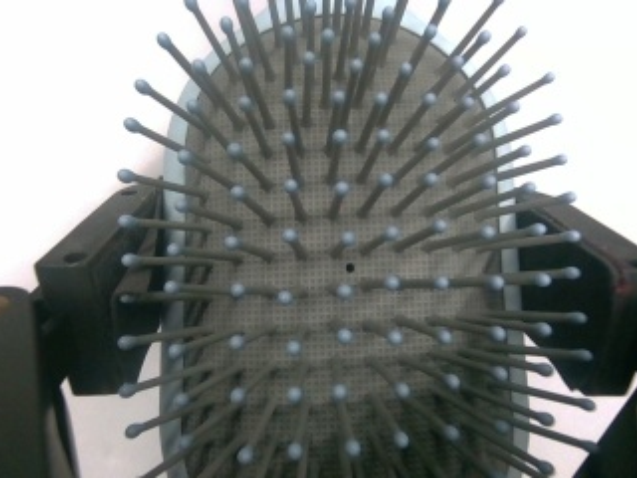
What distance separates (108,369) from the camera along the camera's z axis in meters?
0.076

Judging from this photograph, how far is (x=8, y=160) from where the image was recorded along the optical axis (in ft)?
0.508

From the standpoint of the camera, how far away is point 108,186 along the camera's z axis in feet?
0.511

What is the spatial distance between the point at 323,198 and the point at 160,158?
0.290 feet

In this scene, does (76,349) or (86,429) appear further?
(86,429)

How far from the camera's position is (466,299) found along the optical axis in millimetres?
95

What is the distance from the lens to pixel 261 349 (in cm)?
9.1

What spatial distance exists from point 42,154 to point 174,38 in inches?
2.58

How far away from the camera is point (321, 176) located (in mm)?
98

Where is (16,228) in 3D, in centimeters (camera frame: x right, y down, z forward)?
(-10.7, -0.4, 15.1)

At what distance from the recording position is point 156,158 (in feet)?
0.520

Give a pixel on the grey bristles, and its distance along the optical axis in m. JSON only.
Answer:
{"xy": [341, 269], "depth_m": 0.094}

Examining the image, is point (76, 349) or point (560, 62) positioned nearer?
point (76, 349)

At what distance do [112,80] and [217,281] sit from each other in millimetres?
113

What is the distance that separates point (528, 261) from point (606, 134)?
0.375 ft

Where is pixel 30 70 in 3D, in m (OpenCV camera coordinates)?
(-0.108, -0.063, 0.161)

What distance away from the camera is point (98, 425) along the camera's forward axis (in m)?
0.143
